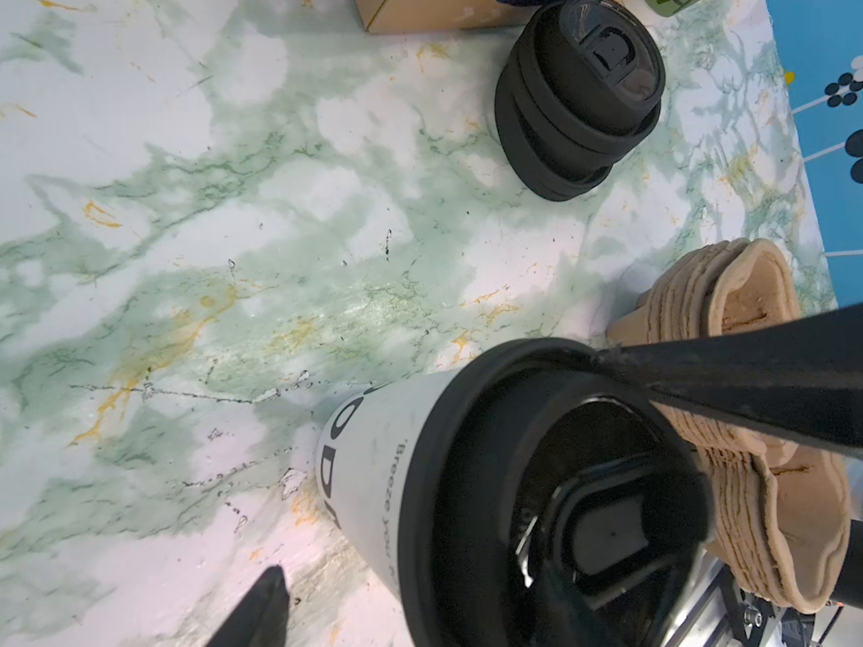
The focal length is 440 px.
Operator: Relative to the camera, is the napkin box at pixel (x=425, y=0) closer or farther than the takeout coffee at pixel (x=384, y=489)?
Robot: Farther
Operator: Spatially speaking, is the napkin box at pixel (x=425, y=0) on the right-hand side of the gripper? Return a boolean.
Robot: True
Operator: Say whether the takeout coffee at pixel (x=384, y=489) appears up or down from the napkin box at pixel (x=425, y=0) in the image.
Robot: Down
